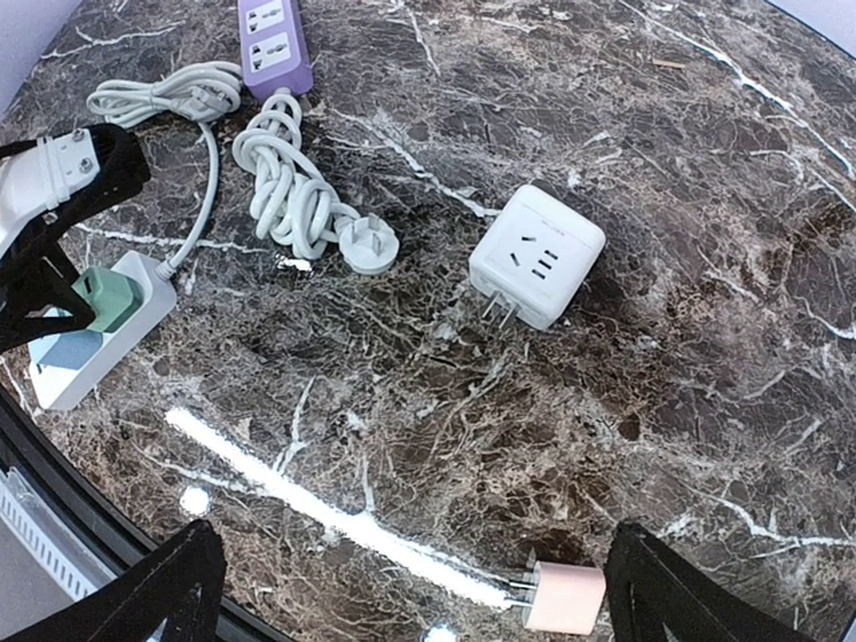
Prompt: What displacement of the purple power strip @ x=274, y=54, in camera-frame left/right, up/down and forward/back, would make it coincide with the white power strip @ x=60, y=387?
A. 172mm to the left, then 263mm up, then 20mm back B. 172mm to the right, then 263mm down, then 20mm back C. 172mm to the left, then 263mm down, then 20mm back D. 172mm to the right, then 263mm up, then 20mm back
Response: C

Prompt: The plug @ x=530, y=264 right or left of gripper?
A. left B. right
Response: B

Prompt: In the image, going from the white power strip @ x=60, y=387 to the plug, is the direction up or down?
A. up B. down
Response: A

